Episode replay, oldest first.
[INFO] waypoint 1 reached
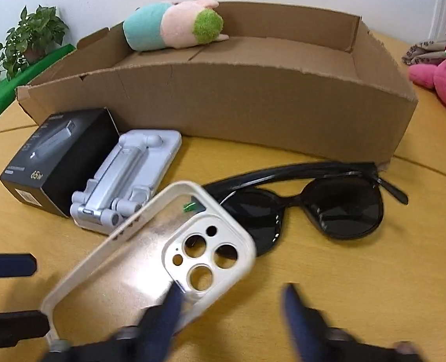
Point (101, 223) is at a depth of 14.9 centimeters.
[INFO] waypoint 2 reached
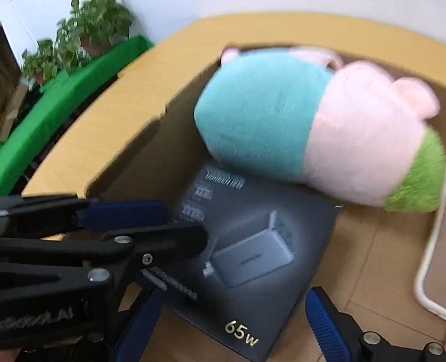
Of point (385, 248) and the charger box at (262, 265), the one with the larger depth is point (385, 248).
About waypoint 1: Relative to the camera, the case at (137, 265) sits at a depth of 14.3 centimeters.
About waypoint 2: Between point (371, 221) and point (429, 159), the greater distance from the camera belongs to point (371, 221).
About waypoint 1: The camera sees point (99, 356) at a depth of 5.4 centimeters.
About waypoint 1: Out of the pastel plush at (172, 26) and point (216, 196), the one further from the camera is the pastel plush at (172, 26).
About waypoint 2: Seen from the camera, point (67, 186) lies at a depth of 32.9 centimeters.
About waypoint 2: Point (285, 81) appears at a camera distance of 13.9 centimeters.
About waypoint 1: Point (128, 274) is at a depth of 14.0 centimeters.
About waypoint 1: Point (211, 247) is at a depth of 13.3 centimeters.
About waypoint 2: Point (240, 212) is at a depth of 14.4 centimeters.
